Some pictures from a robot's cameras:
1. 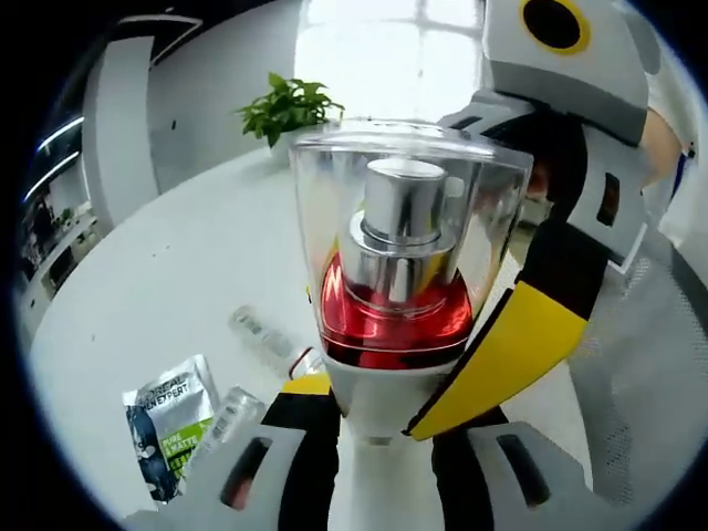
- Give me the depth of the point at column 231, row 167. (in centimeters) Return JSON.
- {"result_cm": 84.8}
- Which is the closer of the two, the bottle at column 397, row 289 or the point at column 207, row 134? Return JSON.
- {"result": "bottle at column 397, row 289"}
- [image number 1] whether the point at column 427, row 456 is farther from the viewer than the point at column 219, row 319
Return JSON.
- {"result": false}
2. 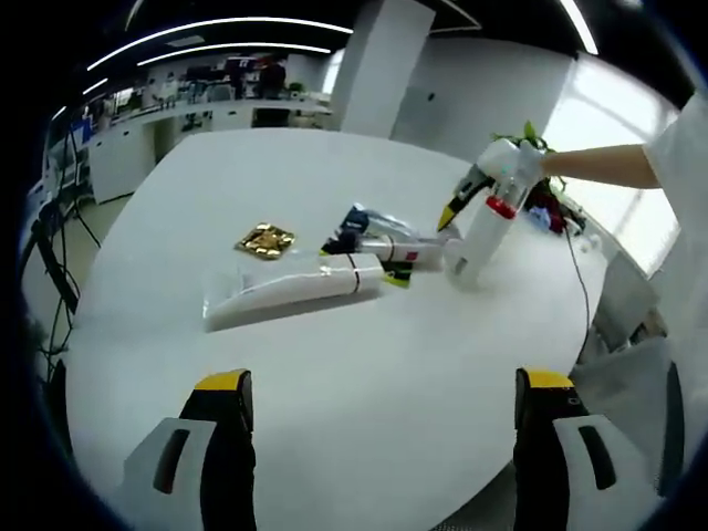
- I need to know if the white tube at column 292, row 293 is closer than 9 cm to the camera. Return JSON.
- {"result": false}
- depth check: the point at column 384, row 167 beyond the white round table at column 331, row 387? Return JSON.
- {"result": true}
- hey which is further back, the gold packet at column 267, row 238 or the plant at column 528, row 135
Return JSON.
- {"result": "plant"}
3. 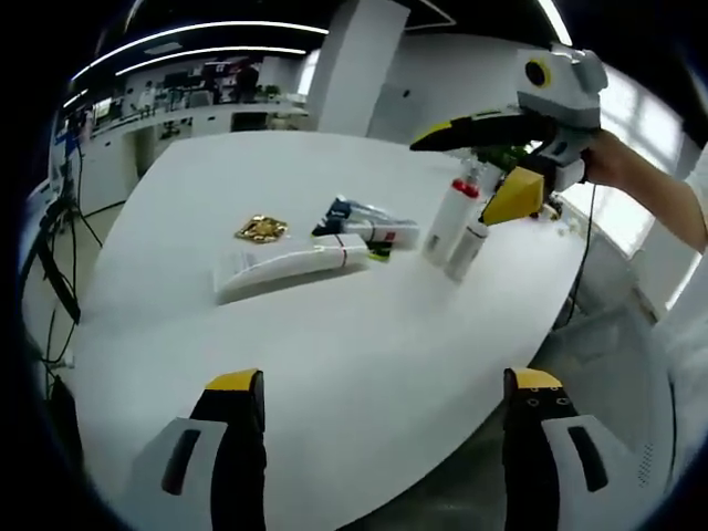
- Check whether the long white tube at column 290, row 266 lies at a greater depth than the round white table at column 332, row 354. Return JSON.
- {"result": true}
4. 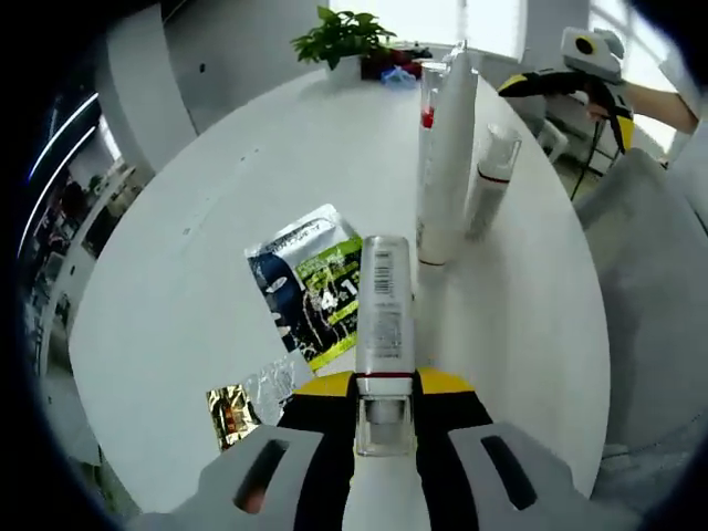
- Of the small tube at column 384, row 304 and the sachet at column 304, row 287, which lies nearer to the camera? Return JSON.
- {"result": "small tube"}
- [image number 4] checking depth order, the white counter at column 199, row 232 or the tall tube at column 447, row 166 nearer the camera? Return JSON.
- {"result": "tall tube"}
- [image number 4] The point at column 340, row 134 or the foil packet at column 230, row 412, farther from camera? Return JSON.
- {"result": "point at column 340, row 134"}
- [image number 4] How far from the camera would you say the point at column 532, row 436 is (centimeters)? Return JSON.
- {"result_cm": 12.5}
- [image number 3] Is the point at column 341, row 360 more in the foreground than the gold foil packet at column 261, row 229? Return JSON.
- {"result": true}
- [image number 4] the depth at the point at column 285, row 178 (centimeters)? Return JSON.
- {"result_cm": 32.2}
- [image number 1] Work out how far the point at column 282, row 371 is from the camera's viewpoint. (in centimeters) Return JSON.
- {"result_cm": 16.6}
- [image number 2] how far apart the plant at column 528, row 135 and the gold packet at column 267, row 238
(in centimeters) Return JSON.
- {"result_cm": 114.7}
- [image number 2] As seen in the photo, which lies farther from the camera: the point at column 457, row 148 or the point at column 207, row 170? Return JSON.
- {"result": "point at column 457, row 148"}
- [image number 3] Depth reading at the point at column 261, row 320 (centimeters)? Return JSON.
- {"result_cm": 20.4}
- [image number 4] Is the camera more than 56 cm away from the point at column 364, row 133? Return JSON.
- {"result": false}
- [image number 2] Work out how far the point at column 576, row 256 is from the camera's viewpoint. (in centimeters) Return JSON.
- {"result_cm": 70.5}
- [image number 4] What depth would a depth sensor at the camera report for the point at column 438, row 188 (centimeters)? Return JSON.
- {"result_cm": 11.8}
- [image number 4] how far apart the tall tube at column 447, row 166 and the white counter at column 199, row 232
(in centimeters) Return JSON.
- {"result_cm": 35.2}
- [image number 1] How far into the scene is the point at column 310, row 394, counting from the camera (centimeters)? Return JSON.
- {"result_cm": 8.5}
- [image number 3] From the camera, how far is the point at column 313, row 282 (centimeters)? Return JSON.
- {"result_cm": 26.0}
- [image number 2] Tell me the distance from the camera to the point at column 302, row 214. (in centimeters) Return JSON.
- {"result_cm": 34.2}
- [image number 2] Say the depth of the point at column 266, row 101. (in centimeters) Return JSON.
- {"result_cm": 197.6}
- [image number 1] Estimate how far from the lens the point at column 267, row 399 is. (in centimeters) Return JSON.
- {"result_cm": 14.4}
